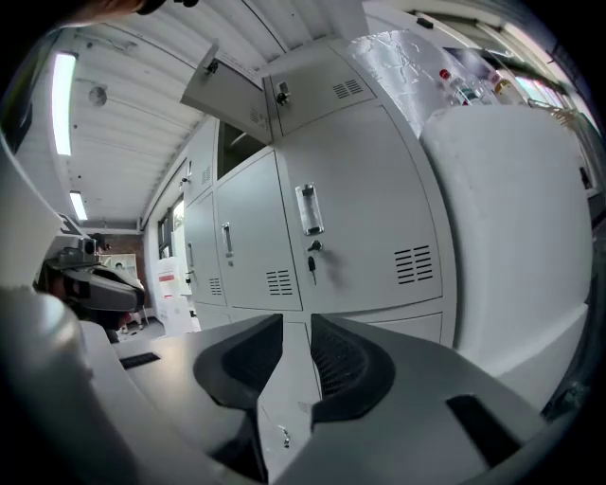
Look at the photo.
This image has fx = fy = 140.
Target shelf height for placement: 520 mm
**Question:** Find the distance between the spot at pixel (312,248) and the camera. In cm, please. Roughly is fine. Just the number.
**Answer:** 26

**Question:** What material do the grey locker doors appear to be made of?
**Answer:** The locker doors appear to be made of painted metal.

**Question:** Tell me the distance from the camera to the spot at pixel (294,207). In cm, please. Roughly is fine. Just the number.
**Answer:** 32

**Question:** the lockers at (350,188) further than 12 cm from cam
**Answer:** Yes.

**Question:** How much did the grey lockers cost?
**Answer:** The photo cannot show their price.

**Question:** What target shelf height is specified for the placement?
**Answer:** The specified target shelf height is 520 mm.

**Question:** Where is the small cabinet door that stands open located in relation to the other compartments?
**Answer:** Above a taller, closed compartment

